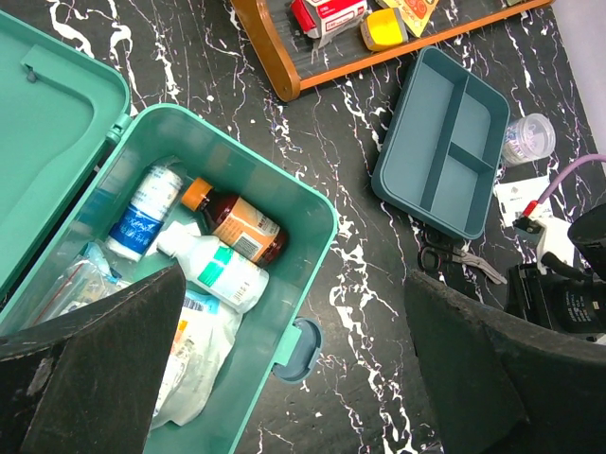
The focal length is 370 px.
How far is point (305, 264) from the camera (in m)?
0.29
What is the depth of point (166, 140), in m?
0.29
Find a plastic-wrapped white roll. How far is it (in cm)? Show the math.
Position in the image: (137, 227)
Opposite edges: (119, 254), (173, 172)
Size in pixels = √((173 - 119)² + (254 - 172)²) = 98 px
Real size ≈ 8.2 cm
Depth = focal length × real size / size in pixels = 370 × 8.2 / 98 = 31.0 cm
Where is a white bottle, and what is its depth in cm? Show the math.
Position in the image: (211, 265)
Opposite edges: (162, 232), (259, 297)
Size in pixels = √((259 - 162)² + (297 - 232)²) = 117 px
Real size ≈ 10.1 cm
Depth = focal length × real size / size in pixels = 370 × 10.1 / 117 = 31.9 cm
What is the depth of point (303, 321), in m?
0.28
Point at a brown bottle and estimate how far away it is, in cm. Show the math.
Position in the image: (240, 226)
Opposite edges: (188, 187), (278, 254)
Size in pixels = √((278 - 188)² + (254 - 187)²) = 112 px
Real size ≈ 9.9 cm
Depth = focal length × real size / size in pixels = 370 × 9.9 / 112 = 32.7 cm
